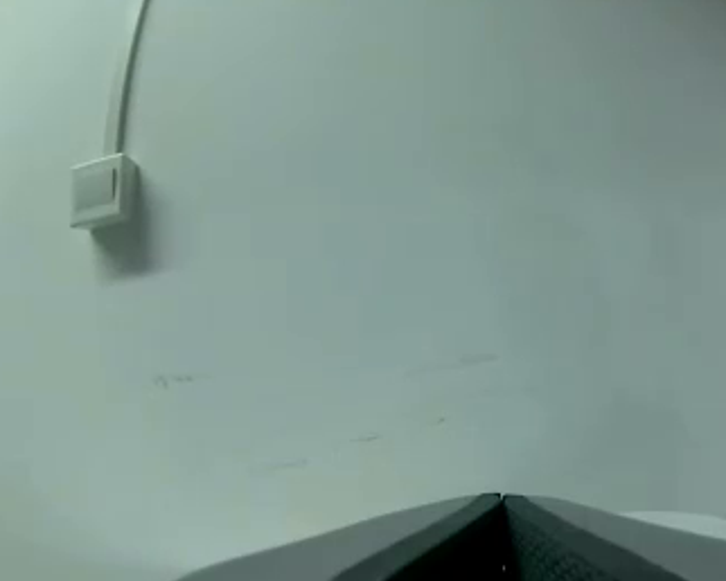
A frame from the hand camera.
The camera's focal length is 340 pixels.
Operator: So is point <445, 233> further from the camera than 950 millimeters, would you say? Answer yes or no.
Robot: no
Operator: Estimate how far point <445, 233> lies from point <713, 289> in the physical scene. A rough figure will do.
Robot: ~661 millimeters
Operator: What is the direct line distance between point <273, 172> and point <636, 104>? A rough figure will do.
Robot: 695 millimeters or so.
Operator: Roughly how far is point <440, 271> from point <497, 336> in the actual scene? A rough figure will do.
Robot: ~137 millimeters
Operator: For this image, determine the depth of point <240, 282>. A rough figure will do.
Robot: Close to 501 millimeters.
